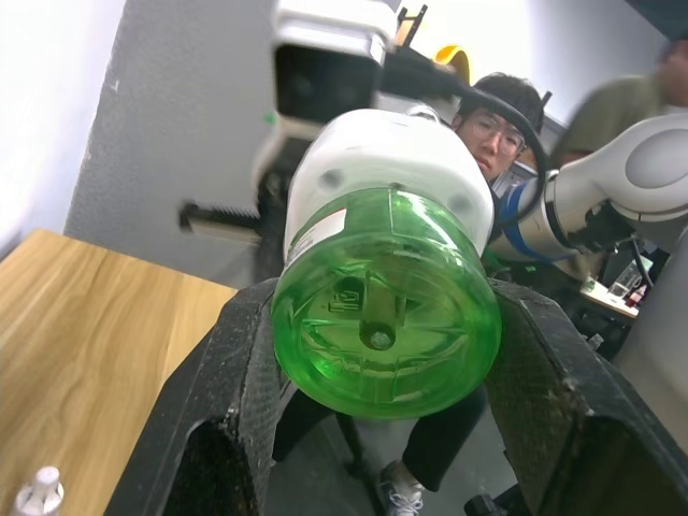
Let me know the depth of the small white cap at <39, 499>. Report lengths in mm.
=> 262
Width of the green translucent bottle please. Report lengths in mm.
=> 40
